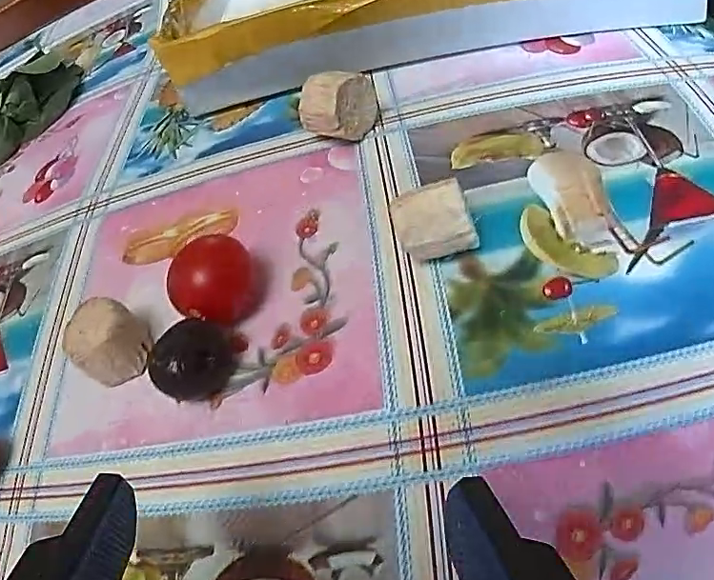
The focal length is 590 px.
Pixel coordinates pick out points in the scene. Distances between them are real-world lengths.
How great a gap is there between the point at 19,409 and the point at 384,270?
0.151m

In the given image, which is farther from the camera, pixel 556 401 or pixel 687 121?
pixel 687 121

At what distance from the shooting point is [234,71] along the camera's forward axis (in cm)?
27.1

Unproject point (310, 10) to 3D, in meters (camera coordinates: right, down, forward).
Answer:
(-0.018, -0.128, 0.244)

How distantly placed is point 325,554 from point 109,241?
0.580 ft

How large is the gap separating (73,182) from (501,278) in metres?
0.239

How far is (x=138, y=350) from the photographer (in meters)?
0.192

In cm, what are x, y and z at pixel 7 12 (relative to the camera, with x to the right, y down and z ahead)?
(-77.8, -66.2, 106.2)

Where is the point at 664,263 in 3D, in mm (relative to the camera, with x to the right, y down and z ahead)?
(98, -10, 168)

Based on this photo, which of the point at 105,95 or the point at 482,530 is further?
the point at 105,95

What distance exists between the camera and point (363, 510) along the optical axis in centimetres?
14.5

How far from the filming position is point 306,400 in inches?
6.73

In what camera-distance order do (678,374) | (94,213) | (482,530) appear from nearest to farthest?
(482,530) → (678,374) → (94,213)

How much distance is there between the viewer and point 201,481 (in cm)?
16.2

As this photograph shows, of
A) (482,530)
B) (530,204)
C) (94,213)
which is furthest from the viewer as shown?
(94,213)

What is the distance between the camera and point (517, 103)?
235mm

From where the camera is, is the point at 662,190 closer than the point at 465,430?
No

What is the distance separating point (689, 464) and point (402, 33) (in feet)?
0.718

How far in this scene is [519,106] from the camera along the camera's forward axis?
0.233m

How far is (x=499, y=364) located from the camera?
0.532ft

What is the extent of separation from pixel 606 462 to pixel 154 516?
129mm

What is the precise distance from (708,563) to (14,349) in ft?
0.862

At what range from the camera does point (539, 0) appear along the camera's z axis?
0.802 feet
